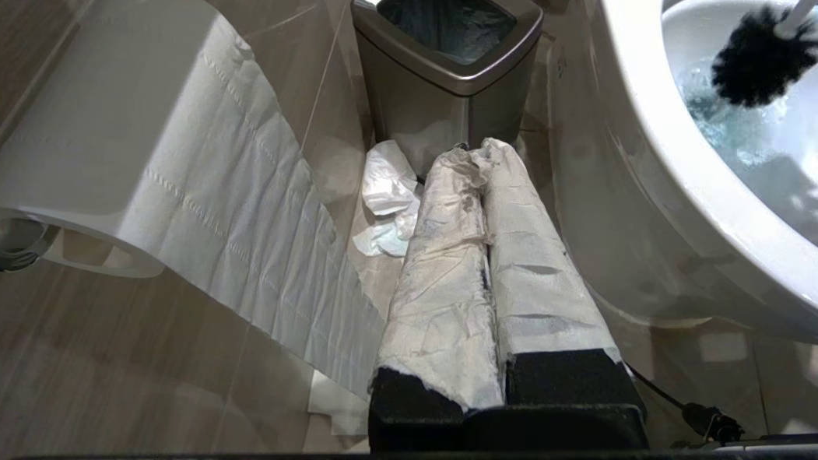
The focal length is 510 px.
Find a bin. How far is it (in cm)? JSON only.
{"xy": [445, 67], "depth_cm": 60.3}
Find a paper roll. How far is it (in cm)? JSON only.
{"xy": [106, 124], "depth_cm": 16.4}
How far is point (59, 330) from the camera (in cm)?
24.4
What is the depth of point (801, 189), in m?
0.55
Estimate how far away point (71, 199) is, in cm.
15.0
